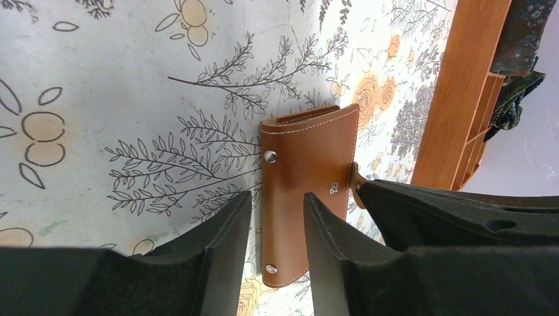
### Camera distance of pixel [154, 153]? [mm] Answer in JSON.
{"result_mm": 107}

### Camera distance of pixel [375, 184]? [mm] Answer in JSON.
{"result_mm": 162}

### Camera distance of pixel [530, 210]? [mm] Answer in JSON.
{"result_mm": 108}

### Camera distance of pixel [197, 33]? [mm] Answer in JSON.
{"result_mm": 105}

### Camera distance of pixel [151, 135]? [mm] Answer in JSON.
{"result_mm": 104}

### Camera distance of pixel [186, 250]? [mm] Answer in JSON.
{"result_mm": 74}

